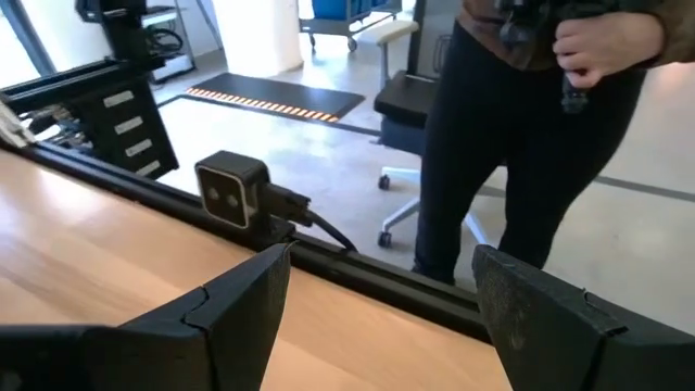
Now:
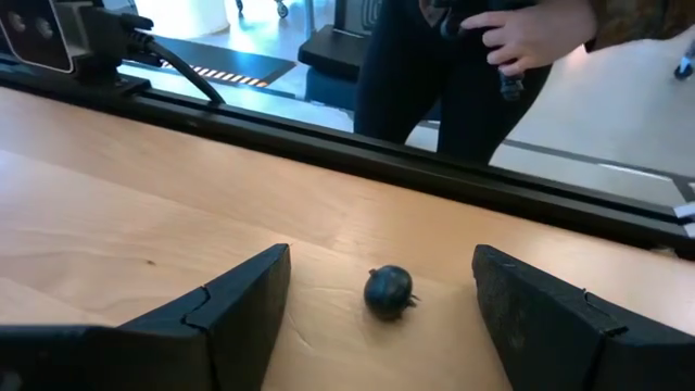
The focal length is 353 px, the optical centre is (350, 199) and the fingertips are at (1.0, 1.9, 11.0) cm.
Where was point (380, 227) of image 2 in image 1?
out of view
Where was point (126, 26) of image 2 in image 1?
[289, 201]
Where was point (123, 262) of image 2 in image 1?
out of view
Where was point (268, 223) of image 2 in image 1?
out of view
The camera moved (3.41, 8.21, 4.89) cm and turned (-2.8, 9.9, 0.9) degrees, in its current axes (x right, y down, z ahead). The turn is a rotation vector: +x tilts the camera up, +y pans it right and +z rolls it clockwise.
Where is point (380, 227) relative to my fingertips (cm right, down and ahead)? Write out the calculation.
Same point in image 1: out of view, so can't triangulate
Depth by eye ~ 14.1 cm
Right of the camera = (x - centre x) * depth / focal length = (380 - 350) * 14.1 / 353 = 1.2 cm
Down from the camera = (y - centre y) * depth / focal length = (227 - 199) * 14.1 / 353 = 1.1 cm
From the fingertips = (right, down, depth) - fingertips = (1.2, 1.1, 14.1) - (1.0, 1.9, 11.0) = (0.2, -0.8, 3.1) cm
Between the fingers? no
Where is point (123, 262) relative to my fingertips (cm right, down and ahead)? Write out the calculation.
Same point in image 1: out of view, so can't triangulate
Depth by eye ~ 11.6 cm
Right of the camera = (x - centre x) * depth / focal length = (123 - 350) * 11.6 / 353 = -7.5 cm
Down from the camera = (y - centre y) * depth / focal length = (262 - 199) * 11.6 / 353 = 2.1 cm
From the fingertips = (right, down, depth) - fingertips = (-7.5, 2.1, 11.6) - (1.0, 1.9, 11.0) = (-8.5, 0.2, 0.6) cm
Between the fingers? no
